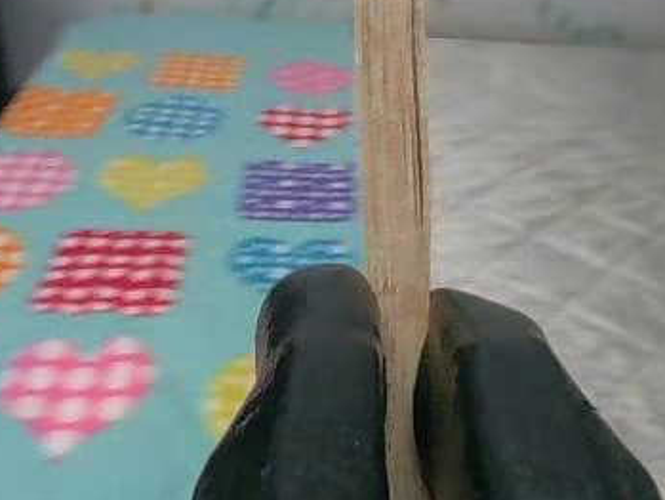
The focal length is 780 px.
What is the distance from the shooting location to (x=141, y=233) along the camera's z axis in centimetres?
81.3

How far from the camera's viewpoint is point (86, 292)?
28.64 inches

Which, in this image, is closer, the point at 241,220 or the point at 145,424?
the point at 145,424

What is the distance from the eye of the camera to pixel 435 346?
8.6 cm

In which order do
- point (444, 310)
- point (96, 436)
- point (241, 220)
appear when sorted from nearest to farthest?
1. point (444, 310)
2. point (96, 436)
3. point (241, 220)

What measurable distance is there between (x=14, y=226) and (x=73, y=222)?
0.059 m

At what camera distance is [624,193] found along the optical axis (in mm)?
935

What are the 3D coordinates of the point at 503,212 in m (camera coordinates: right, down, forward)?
(0.196, -0.042, 0.885)

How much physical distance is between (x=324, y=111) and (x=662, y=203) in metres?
0.457

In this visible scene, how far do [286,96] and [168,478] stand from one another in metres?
0.681

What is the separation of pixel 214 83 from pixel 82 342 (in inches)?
22.27

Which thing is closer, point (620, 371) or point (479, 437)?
point (479, 437)

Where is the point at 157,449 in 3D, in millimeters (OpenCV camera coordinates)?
(-130, 148, 576)

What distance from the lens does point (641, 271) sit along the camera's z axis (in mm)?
798

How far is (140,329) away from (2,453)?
0.527ft

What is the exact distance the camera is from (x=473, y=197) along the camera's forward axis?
0.913 metres

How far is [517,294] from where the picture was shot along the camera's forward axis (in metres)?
0.756

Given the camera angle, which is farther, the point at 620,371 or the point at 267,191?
the point at 267,191

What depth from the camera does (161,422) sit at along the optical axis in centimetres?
59.8

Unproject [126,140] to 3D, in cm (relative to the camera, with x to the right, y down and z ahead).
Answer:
(-25.7, -13.7, 97.4)

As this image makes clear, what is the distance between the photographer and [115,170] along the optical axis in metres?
0.912

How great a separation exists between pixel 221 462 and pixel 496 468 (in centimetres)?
2.4

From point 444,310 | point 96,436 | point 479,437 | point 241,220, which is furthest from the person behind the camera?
point 241,220
